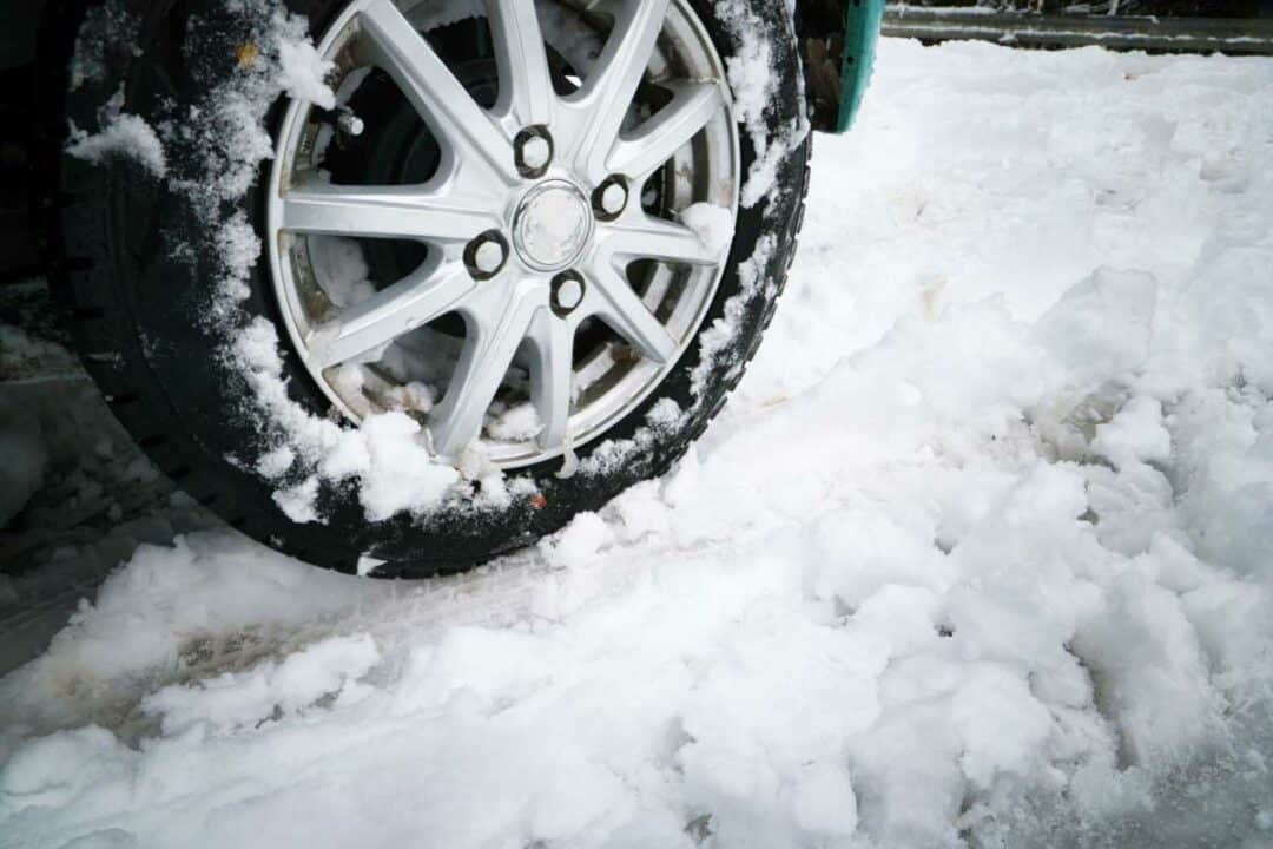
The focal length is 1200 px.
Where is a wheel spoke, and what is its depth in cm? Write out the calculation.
Position in the image: (382, 212)
Opposite edges: (283, 208), (496, 221)
Apparent size = sqrt((496 - 283)**2 + (221 - 208)**2) = 213 px
True size ~ 14.5 cm
Depth = focal length * true size / apparent size = 1200 * 14.5 / 213 = 81.7 cm
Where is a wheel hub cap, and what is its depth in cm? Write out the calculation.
Position in the image: (552, 225)
Opposite edges: (538, 269), (567, 182)
Apparent size = sqrt((567 - 538)**2 + (269 - 182)**2) = 92 px
True size ~ 6.7 cm
Depth = focal length * true size / apparent size = 1200 * 6.7 / 92 = 87.4 cm
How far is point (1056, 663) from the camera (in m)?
0.85
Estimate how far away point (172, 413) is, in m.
0.75
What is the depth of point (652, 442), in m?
0.99
